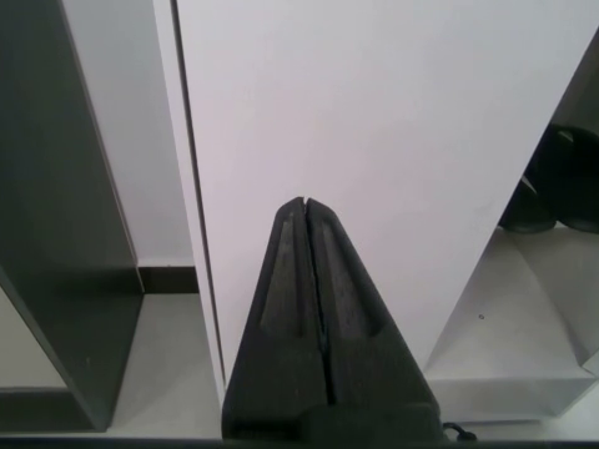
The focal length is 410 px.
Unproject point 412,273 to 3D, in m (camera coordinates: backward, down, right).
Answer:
(-0.391, 0.047, 0.106)

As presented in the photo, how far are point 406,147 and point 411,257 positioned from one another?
118mm

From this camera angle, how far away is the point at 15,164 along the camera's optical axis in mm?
374

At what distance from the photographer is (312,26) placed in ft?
0.780

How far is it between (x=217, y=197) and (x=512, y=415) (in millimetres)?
593

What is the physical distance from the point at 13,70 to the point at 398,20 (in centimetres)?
35.6

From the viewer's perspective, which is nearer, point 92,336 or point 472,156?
point 472,156

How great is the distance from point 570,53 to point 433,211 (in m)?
0.137

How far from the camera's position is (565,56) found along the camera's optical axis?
10.39 inches

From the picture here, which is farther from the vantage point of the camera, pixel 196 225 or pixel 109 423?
pixel 109 423

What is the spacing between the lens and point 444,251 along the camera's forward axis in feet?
1.225

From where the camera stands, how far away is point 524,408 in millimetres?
619

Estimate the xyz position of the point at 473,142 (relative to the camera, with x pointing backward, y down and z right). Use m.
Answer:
(-0.300, -0.059, 0.124)

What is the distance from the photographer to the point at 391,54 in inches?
9.94

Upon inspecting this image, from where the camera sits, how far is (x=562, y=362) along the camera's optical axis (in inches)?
22.36

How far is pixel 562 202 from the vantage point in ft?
1.515

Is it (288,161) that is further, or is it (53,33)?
(53,33)

